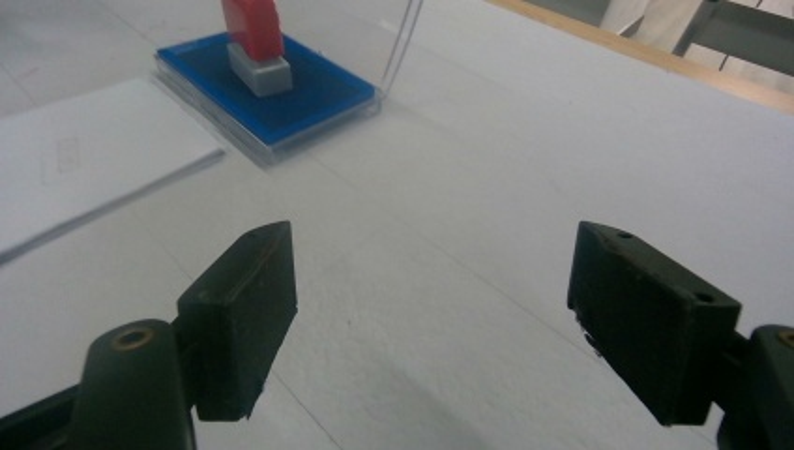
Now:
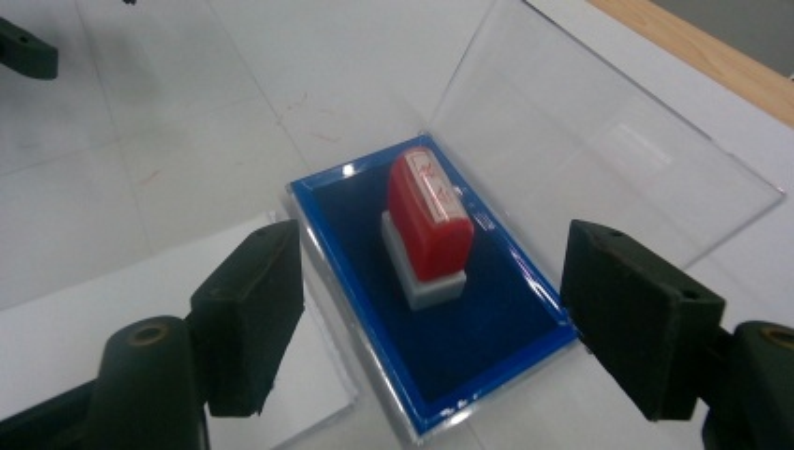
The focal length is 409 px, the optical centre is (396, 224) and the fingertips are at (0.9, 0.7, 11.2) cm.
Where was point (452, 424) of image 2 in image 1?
[293, 139]
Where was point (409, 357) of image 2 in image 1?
[257, 115]
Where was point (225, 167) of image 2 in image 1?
[101, 61]
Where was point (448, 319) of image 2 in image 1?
[284, 98]
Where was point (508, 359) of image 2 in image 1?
[328, 108]
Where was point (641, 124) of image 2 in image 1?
out of view
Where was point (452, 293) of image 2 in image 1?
[285, 83]
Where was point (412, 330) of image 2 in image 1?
[259, 105]
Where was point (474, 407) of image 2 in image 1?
[308, 129]
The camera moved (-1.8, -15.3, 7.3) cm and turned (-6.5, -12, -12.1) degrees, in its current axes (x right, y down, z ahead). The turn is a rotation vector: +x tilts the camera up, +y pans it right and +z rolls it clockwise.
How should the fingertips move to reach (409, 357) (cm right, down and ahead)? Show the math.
Same point in image 1: (257, 115)
Lens distortion: small
With the camera's turn undone = (257, 115) rotated by (6.5, 12, 12.1) degrees = (374, 51)
Shift in y = 51 - 357 = -306 px
Pixels from centre = 51 - 224 = -173 px
Depth = (focal length * move down - pixels from centre * move ahead) / shift = (409 * (-15.3) - (-173) * 7.3) / (-306) = (-6257.7 - (-1262.9)) / (-306) = -4994.8 / (-306) = 16.3 cm
Right of the camera = (x - centre x) * depth / focal length = (409 - 396) * 16.3 / 409 = 0.5 cm
Down from the camera = (y - centre y) * depth / focal length = (357 - 224) * 16.3 / 409 = 5.3 cm
Offset = (right, down, depth) - fingertips = (0.5, 5.3, 16.3) - (0.9, 0.7, 11.2) = (-0.4, 4.6, 5.1) cm
Would closing now pinch that exact spot? no
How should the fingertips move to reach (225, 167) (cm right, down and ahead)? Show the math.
Same point in image 1: (101, 61)
Lens distortion: small
With the camera's turn undone = (101, 61) rotated by (6.5, 12, 12.1) degrees = (244, -21)
Shift in y = -21 - 167 = -188 px
Pixels from centre = -21 - 224 = -245 px
Depth = (focal length * move down - pixels from centre * move ahead) / shift = (409 * (-15.3) - (-245) * 7.3) / (-188) = (-6257.7 - (-1788.5)) / (-188) = -4469.2 / (-188) = 23.8 cm
Right of the camera = (x - centre x) * depth / focal length = (225 - 396) * 23.8 / 409 = -10.0 cm
Down from the camera = (y - centre y) * depth / focal length = (167 - 224) * 23.8 / 409 = -3.3 cm
Offset = (right, down, depth) - fingertips = (-10.0, -3.3, 23.8) - (0.9, 0.7, 11.2) = (-10.9, -4.0, 12.6) cm
Would closing now pinch that exact spot? no
